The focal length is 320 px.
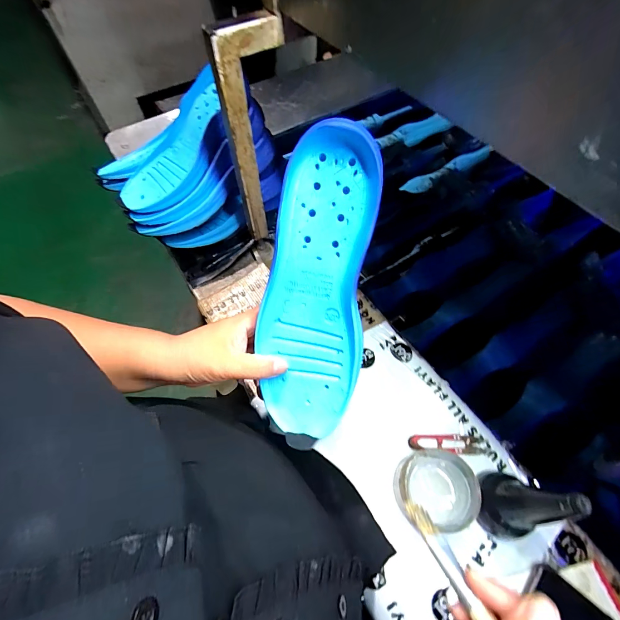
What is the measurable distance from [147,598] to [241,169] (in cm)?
43.1

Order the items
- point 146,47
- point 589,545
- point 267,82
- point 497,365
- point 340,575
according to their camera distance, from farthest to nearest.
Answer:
point 146,47, point 267,82, point 497,365, point 589,545, point 340,575

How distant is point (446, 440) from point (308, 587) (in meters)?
0.27

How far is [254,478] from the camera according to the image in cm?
26.9

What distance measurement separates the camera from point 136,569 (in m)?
0.14

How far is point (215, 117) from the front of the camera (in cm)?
46.1

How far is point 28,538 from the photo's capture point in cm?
12.1

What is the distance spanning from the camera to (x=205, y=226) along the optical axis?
1.828ft

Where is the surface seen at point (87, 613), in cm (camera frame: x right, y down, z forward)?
(-8.6, 11.7, 12.2)

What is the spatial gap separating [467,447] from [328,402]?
24.3cm

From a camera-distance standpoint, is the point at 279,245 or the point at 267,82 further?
the point at 267,82

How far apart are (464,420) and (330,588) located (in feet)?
0.93

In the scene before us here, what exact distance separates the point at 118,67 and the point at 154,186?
1203mm

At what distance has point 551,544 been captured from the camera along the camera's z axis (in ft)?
1.22

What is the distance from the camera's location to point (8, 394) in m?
0.15

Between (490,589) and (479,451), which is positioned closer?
(490,589)

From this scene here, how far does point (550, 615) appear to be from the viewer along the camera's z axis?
0.521 feet

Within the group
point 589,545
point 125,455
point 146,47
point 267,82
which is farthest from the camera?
point 146,47

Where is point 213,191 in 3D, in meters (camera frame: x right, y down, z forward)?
(-0.154, -0.190, 0.512)

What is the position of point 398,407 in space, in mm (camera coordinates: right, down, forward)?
(126, 138, 451)

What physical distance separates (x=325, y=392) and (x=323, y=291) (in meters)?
0.10

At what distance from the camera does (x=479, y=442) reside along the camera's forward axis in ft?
1.39

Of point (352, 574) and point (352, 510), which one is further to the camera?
point (352, 510)
